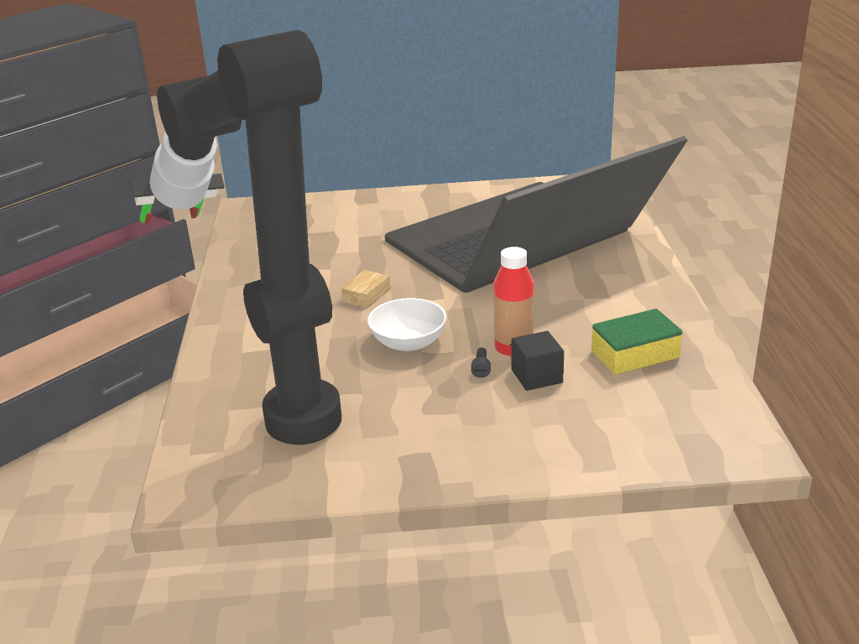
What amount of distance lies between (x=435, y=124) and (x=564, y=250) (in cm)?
45.1

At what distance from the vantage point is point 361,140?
172.6cm

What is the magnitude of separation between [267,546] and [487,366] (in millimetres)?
1068

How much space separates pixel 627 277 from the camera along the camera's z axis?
1336 millimetres

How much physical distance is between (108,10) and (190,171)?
3.65 meters

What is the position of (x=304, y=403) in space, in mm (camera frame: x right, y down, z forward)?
(-132, 86, 1046)

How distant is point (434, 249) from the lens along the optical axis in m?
1.40

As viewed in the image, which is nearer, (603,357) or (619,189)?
(603,357)

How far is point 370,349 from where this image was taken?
3.971 ft

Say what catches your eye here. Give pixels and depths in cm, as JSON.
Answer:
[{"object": "bowl", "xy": [407, 323], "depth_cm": 124.3}, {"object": "cube", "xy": [537, 360], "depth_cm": 110.3}]

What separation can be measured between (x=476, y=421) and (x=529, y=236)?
0.31 metres

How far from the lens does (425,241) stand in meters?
1.43

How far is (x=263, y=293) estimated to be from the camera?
3.188 ft

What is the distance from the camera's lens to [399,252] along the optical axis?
4.677 ft

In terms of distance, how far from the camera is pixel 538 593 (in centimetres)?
189.7

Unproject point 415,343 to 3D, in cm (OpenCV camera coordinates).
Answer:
(-1.6, 2.5, 117.1)

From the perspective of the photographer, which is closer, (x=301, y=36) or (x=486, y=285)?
(x=301, y=36)

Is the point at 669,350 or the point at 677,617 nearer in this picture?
the point at 669,350
